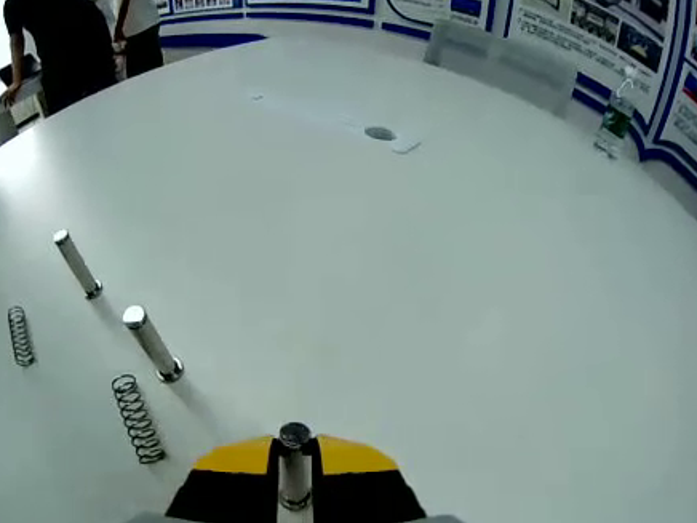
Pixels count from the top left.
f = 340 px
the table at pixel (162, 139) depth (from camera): 36.7 centimeters
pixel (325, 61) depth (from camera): 69.9 centimeters
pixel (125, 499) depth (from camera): 11.2 centimeters
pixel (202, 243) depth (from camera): 24.5 centimeters
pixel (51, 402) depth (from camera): 13.6 centimeters
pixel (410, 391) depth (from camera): 18.3 centimeters
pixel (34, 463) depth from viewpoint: 10.5 centimeters
